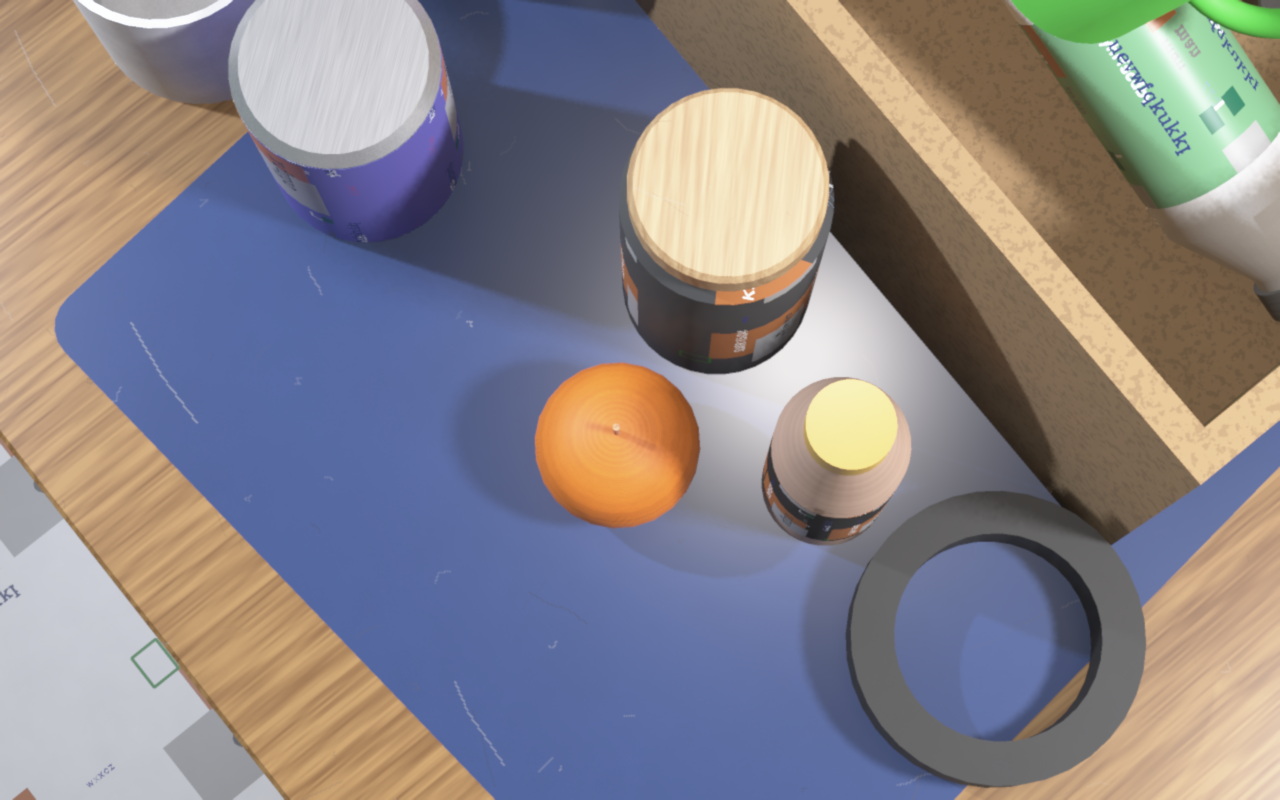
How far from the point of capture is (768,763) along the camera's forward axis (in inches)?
35.49

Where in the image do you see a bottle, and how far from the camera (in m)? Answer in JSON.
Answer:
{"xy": [834, 460], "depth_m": 0.793}

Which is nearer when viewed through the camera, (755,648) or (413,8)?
(413,8)

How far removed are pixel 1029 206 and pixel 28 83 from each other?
393mm

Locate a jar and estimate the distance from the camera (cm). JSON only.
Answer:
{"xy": [722, 229], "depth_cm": 79.1}

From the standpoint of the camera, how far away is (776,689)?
2.974ft

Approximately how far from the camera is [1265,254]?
0.89 metres

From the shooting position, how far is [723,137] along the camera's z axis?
0.80 m

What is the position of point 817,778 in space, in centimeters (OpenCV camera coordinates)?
(6.6, 14.0, 90.0)

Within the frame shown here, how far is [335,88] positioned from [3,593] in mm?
1024

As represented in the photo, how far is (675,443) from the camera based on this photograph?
2.868 feet

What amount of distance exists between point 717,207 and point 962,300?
0.10 meters

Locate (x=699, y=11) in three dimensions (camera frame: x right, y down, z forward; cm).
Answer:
(2.2, -14.1, 88.2)

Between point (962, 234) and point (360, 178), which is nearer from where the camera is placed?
point (962, 234)

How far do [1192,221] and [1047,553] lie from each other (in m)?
0.13

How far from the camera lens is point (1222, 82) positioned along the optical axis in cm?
85.8

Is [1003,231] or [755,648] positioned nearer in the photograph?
[1003,231]

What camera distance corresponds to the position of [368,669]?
0.91 m

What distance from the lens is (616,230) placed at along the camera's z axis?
0.94m
